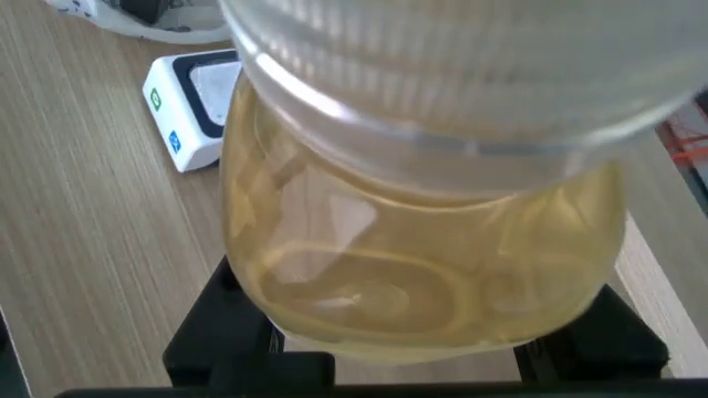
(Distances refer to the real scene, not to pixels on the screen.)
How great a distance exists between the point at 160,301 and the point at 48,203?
0.118 metres

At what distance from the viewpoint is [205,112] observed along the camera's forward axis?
332 mm

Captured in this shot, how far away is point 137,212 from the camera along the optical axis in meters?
0.323

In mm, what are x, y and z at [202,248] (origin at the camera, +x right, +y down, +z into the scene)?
(-144, 49, 346)

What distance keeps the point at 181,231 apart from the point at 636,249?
1.224 feet

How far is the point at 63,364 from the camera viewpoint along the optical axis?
26.1cm

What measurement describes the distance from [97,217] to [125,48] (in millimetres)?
185

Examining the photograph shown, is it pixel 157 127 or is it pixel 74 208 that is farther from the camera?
pixel 157 127

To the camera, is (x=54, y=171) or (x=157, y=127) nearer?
(x=54, y=171)

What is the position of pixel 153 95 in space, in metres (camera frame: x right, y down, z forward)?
(-0.195, -0.099, 0.351)

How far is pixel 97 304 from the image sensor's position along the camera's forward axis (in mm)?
284

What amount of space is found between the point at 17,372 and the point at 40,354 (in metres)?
0.016

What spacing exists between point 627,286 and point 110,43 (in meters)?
0.509

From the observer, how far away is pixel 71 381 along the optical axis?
0.841ft

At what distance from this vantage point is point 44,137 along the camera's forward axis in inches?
11.92

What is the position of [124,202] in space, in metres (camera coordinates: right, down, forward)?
(-0.203, 0.005, 0.320)

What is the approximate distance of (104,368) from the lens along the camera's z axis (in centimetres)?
27.3

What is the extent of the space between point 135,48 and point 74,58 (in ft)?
0.187

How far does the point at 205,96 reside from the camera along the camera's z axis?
0.337 m

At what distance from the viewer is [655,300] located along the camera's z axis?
252 mm
